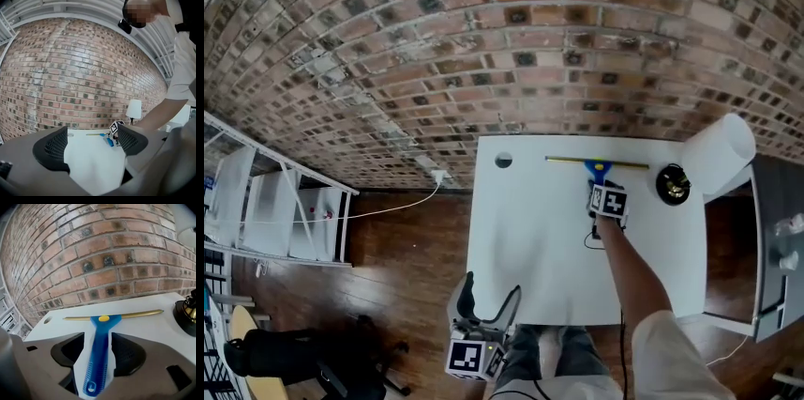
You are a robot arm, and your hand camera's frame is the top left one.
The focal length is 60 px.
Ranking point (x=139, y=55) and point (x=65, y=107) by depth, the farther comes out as point (x=139, y=55).
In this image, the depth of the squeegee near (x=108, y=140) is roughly 40.5 cm.
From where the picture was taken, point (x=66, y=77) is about 47.8 cm away.
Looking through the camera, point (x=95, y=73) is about 57.8 cm away.
